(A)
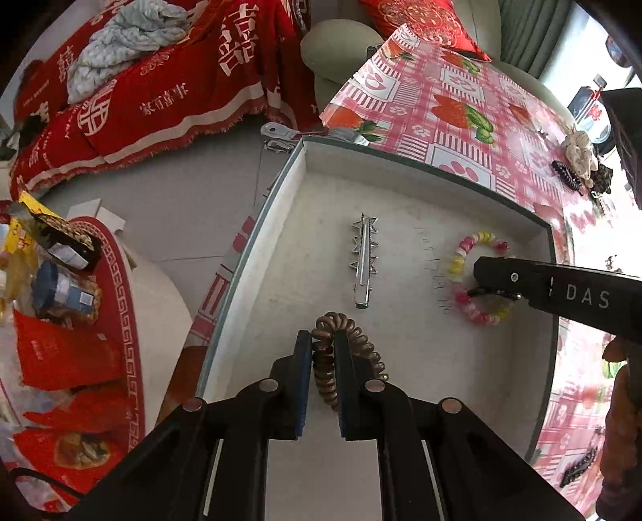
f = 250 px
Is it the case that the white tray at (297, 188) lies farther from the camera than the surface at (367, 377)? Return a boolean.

true

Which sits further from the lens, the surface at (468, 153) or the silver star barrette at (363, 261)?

surface at (468, 153)

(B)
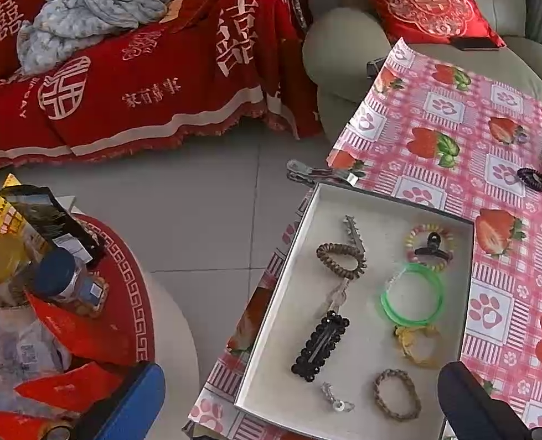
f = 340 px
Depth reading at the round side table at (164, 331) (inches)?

25.3

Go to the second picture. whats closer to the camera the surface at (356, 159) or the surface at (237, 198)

surface at (356, 159)

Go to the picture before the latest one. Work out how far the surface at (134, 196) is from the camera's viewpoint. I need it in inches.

32.2

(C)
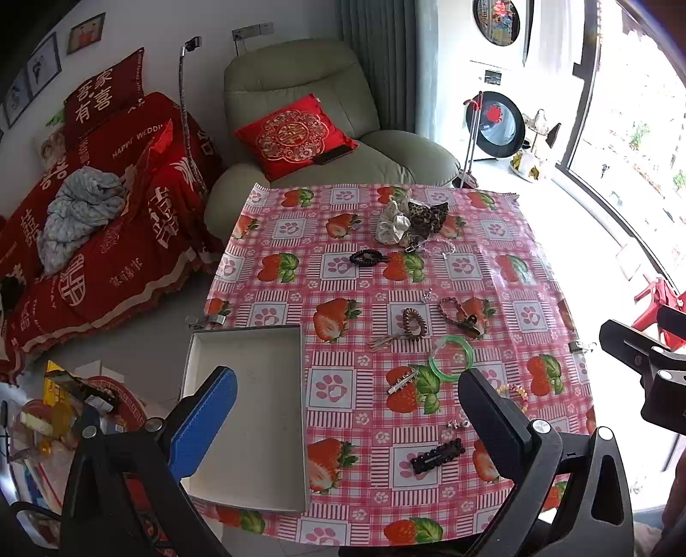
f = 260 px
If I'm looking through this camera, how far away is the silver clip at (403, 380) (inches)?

15.0

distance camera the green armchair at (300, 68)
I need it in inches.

37.6

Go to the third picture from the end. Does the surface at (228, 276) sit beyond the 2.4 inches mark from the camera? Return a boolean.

true

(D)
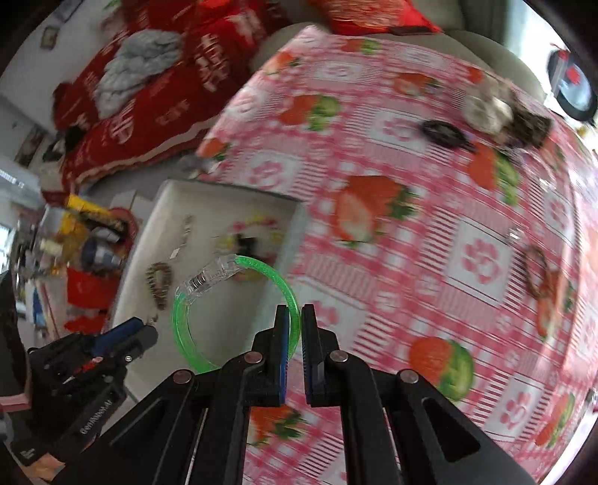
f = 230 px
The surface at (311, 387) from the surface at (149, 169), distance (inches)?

64.3

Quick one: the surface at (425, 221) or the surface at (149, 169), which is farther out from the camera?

surface at (149, 169)

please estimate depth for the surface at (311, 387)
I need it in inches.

2.5

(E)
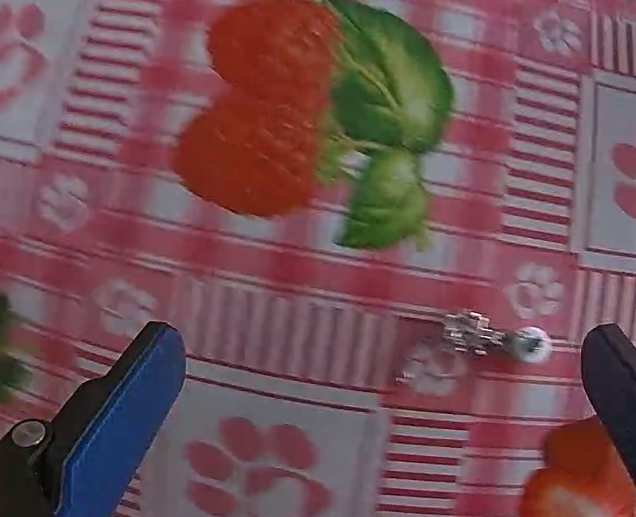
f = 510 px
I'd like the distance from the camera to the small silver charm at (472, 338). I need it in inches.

6.0

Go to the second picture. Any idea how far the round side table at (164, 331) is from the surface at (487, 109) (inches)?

30.8

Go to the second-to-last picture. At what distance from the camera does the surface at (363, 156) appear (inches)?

9.2

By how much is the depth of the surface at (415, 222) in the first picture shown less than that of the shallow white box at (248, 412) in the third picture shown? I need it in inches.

8.0

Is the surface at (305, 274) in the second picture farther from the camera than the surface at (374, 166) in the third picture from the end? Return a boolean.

false

